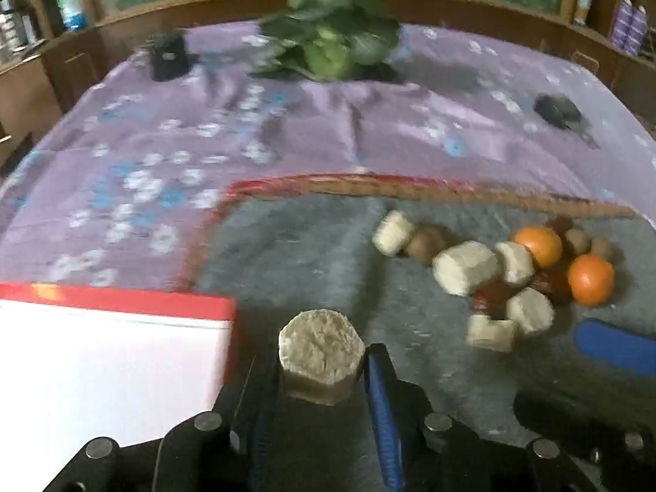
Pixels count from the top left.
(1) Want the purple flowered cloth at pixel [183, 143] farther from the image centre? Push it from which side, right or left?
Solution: right
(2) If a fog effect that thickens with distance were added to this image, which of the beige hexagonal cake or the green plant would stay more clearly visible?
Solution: the beige hexagonal cake
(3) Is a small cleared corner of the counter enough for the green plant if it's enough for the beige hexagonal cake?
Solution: no
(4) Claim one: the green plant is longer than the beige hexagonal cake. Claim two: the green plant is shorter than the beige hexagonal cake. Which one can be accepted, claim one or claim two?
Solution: claim one
